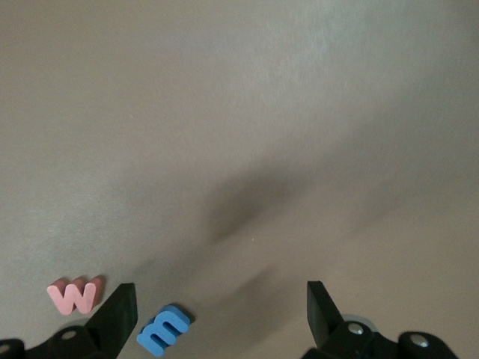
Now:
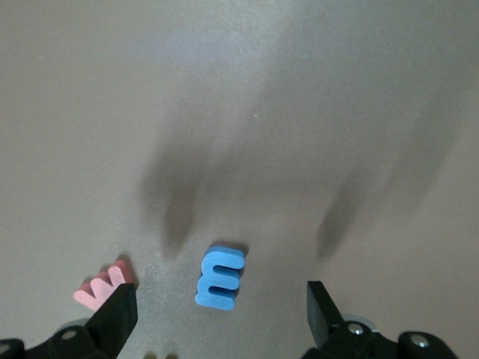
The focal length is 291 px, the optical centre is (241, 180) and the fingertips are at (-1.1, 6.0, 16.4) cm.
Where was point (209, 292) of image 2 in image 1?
[151, 337]
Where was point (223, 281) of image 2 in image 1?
[165, 335]
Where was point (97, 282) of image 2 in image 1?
[73, 288]
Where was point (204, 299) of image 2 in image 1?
[144, 340]
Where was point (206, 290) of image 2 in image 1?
[149, 335]
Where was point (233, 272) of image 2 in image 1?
[175, 332]
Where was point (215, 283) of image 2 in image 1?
[158, 333]
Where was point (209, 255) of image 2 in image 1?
[166, 312]
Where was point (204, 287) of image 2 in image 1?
[149, 332]
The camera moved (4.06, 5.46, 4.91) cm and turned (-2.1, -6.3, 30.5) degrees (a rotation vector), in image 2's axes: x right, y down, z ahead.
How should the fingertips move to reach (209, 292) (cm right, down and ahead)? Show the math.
In image 1: (151, 337)
Lens distortion: small
Corrected for the turn = (151, 337) rotated by (2.1, 6.3, -30.5) degrees = (271, 337)
Shift in x = 271 - 209 = 62 px
Pixels from centre = 271 - 241 = 30 px
Depth = (focal length * move right - pixels from centre * move ahead) / shift = (291 * 4.06 - 30 * 4.91) / 62 = (1181.46 - 147.3) / 62 = 1034.16 / 62 = 16.7 cm
Right of the camera = (x - centre x) * depth / focal length = (209 - 241) * 16.7 / 291 = -1.8 cm
Down from the camera = (y - centre y) * depth / focal length = (292 - 180) * 16.7 / 291 = 6.4 cm
From the fingertips = (right, down, depth) - fingertips = (-1.8, 6.4, 16.7) - (-1.1, 6.0, 16.4) = (-0.7, 0.4, 0.3) cm
Between the fingers? yes
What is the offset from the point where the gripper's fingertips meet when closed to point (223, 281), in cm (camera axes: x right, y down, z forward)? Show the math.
In image 1: (165, 335)
Lens distortion: small
Corrected for the turn = (165, 335) rotated by (2.1, 6.3, -30.5) degrees = (281, 329)
Shift in x = 281 - 223 = 58 px
Pixels from centre = 281 - 241 = 40 px
Depth = (focal length * move right - pixels from centre * move ahead) / shift = (291 * 4.06 - 40 * 4.91) / 58 = (1181.46 - 196.4) / 58 = 985.06 / 58 = 17.0 cm
Right of the camera = (x - centre x) * depth / focal length = (223 - 241) * 17.0 / 291 = -1.1 cm
Down from the camera = (y - centre y) * depth / focal length = (281 - 180) * 17.0 / 291 = 5.9 cm
From the fingertips = (right, down, depth) - fingertips = (-1.1, 5.9, 17.0) - (-1.1, 6.0, 16.4) = (0.0, -0.1, 0.6) cm
Between the fingers? maybe
